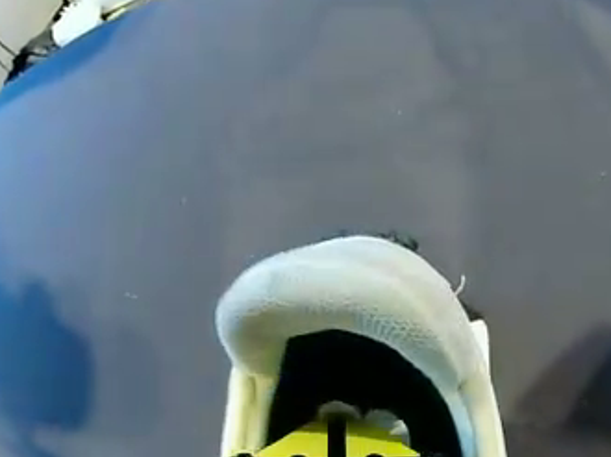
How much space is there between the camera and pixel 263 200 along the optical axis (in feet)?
0.684

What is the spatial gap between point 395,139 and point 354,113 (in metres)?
0.029

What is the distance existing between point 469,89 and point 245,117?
0.442 feet

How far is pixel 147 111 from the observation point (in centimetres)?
26.1

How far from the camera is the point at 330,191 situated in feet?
0.659

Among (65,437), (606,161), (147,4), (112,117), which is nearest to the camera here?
(606,161)

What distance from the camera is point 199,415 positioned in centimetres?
17.6

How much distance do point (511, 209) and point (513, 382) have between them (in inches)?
3.28

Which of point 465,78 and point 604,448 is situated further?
point 465,78

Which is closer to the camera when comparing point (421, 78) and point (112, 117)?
point (421, 78)

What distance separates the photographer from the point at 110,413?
0.187 meters

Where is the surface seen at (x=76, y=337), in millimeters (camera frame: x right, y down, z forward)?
(-146, 65, 211)

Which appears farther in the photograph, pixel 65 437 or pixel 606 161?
pixel 65 437

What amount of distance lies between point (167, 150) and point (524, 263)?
0.715ft

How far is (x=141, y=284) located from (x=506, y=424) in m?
0.203

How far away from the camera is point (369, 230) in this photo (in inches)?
7.38

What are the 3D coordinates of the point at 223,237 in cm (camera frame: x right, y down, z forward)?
(-4.4, 0.5, 20.7)

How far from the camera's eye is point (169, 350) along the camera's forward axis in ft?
0.630

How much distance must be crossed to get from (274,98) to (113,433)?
22.1cm

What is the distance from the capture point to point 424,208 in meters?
0.185

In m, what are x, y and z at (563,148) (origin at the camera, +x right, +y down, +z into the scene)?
(0.139, -0.047, 0.178)

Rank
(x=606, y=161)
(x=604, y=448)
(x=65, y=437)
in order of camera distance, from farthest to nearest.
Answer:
1. (x=65, y=437)
2. (x=606, y=161)
3. (x=604, y=448)

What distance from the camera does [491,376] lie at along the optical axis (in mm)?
150
